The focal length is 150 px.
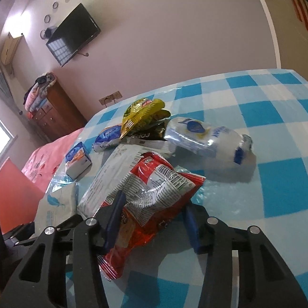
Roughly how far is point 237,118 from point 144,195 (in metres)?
0.157

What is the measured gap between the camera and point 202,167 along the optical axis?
14.9cm

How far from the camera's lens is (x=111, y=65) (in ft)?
4.142

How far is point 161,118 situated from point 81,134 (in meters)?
0.281

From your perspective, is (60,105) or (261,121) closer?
(261,121)

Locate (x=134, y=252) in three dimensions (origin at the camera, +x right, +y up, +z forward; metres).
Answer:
(-0.019, -0.094, 0.117)

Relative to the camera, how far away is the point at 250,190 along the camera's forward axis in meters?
0.108

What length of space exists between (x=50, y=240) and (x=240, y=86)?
0.318 m

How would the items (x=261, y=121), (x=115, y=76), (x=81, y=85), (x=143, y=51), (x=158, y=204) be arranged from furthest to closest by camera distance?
(x=81, y=85) > (x=115, y=76) > (x=143, y=51) > (x=261, y=121) > (x=158, y=204)

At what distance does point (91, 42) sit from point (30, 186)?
1473mm

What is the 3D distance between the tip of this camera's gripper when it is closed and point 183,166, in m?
0.052

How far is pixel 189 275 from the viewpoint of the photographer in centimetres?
8.4

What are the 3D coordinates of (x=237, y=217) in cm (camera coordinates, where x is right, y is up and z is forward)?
(6.9, -5.3, 9.9)

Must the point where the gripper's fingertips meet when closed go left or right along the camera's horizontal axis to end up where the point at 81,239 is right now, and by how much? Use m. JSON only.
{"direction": "left", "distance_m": 0.037}

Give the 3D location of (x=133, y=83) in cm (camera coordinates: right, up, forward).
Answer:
(-21.0, 73.6, 138.3)

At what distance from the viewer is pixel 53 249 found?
0.153 feet

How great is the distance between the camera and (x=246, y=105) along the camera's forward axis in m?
0.178

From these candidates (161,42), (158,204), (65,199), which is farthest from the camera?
(161,42)

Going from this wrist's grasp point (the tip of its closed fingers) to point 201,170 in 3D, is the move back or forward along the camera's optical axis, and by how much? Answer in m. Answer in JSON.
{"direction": "forward", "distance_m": 0.019}

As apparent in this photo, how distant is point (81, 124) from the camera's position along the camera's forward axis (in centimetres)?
193.8

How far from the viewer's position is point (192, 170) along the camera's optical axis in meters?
0.152

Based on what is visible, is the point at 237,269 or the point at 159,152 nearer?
the point at 237,269

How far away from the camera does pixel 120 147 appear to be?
201 mm

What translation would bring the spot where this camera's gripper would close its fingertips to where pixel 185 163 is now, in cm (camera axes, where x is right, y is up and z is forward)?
(3.4, 2.8, 3.4)

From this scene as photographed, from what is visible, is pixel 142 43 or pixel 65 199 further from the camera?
pixel 142 43

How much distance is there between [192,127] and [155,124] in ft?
0.202

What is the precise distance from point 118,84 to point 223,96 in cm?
147.4
